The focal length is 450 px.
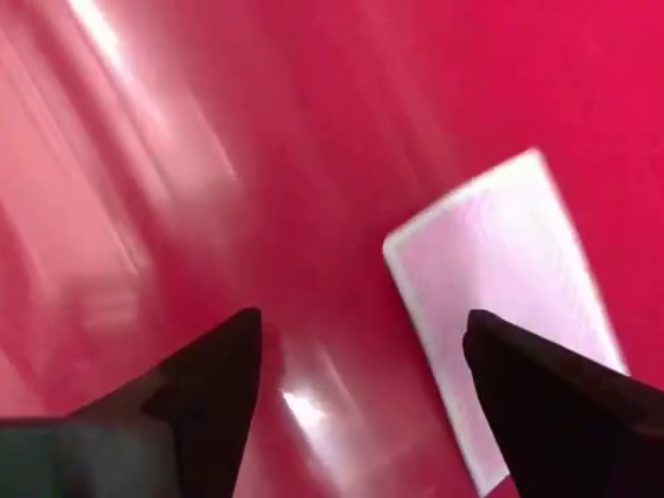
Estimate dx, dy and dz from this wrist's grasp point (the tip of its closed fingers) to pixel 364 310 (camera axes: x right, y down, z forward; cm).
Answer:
(0.0, -0.1, 1.9)

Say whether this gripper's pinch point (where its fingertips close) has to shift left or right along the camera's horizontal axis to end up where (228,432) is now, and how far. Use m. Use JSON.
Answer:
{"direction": "left", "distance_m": 0.027}

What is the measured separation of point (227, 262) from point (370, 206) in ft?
0.139

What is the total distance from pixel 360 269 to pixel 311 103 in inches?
1.88

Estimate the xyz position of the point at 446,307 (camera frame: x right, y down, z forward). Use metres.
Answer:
(0.033, 0.017, 0.131)

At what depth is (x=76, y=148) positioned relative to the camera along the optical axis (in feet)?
0.364

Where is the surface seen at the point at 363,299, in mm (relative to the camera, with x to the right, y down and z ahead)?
(9, 14, 128)

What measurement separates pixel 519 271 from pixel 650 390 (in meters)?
0.071

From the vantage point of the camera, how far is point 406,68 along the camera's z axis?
126mm

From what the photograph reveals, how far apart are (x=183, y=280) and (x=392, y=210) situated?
61 millimetres

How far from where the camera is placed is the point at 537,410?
0.247 ft

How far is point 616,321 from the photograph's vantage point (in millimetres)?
143

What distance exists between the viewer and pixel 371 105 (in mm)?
125

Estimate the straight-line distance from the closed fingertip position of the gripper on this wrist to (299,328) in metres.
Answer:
0.024

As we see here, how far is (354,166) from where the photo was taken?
125 millimetres

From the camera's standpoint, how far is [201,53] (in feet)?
0.379

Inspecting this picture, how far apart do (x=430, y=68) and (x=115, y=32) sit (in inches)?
3.33

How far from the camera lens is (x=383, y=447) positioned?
13.0 centimetres

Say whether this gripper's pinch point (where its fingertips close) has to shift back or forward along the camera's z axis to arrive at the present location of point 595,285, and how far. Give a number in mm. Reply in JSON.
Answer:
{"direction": "forward", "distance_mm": 32}

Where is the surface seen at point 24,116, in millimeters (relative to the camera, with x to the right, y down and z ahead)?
(-76, -33, 108)

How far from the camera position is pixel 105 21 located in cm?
11.1
